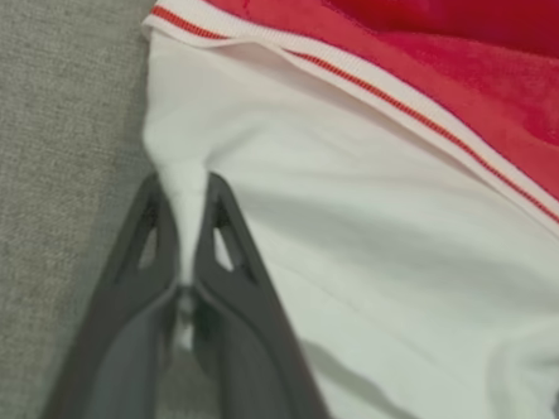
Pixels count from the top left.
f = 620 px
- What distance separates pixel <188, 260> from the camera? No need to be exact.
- 3 inches.
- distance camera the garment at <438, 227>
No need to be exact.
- 6 inches.
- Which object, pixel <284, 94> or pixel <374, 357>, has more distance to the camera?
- Pixel <284, 94>.
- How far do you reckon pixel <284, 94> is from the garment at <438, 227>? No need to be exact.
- 2 inches.
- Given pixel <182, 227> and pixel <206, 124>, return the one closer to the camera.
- Pixel <182, 227>.
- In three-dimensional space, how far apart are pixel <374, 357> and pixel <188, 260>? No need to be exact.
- 3 inches.
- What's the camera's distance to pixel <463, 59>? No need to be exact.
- 8 inches.
